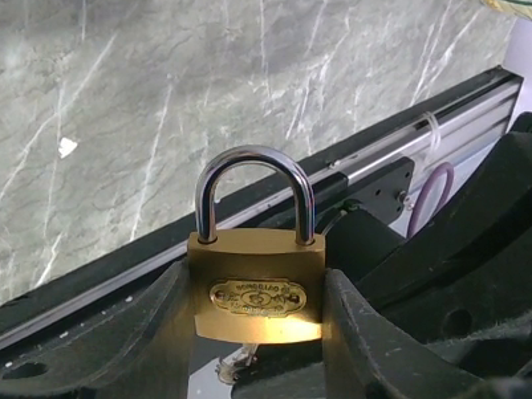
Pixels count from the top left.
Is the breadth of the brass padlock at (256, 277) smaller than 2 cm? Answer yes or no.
no
